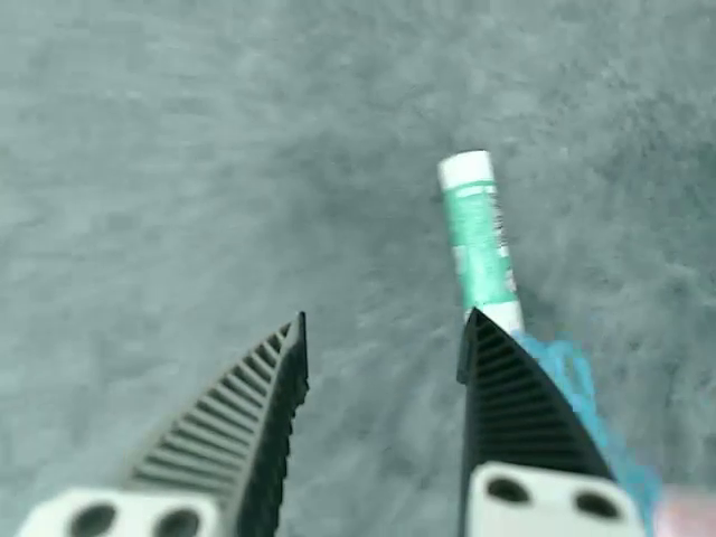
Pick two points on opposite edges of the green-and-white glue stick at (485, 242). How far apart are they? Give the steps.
Physical size ~ 1.9 cm
Opposite edges: (453, 249), (505, 239)
Size in the image = sqrt((505 - 453)**2 + (249 - 239)**2) = 53 px
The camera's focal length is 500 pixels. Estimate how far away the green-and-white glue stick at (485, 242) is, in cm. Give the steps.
Distance from the camera = focal length * physical size / size in the image = 500 * 1.9 / 53 = 17.9 cm
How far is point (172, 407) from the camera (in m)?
0.18
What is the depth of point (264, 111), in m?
0.21
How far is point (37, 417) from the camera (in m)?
0.18
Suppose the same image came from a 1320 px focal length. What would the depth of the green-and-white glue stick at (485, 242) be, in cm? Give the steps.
Distance from the camera = focal length * physical size / size in the image = 1320 * 1.9 / 53 = 47.3 cm
